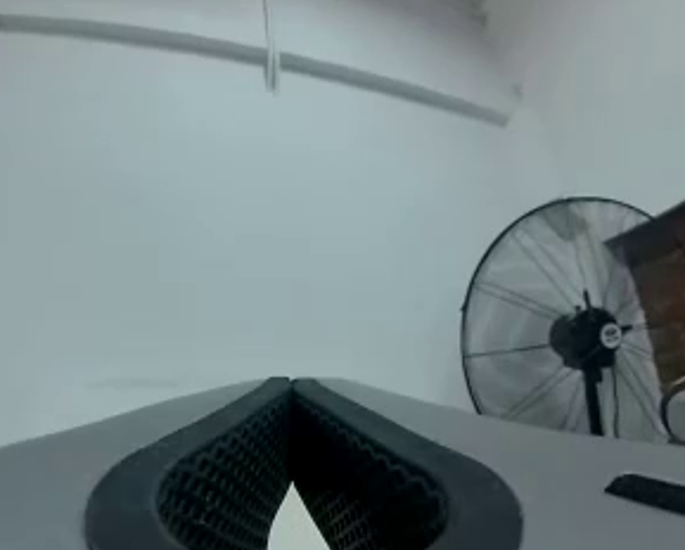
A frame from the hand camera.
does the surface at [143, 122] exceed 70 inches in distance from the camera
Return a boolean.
False
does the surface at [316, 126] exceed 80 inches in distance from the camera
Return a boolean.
False
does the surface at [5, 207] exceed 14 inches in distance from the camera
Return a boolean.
True
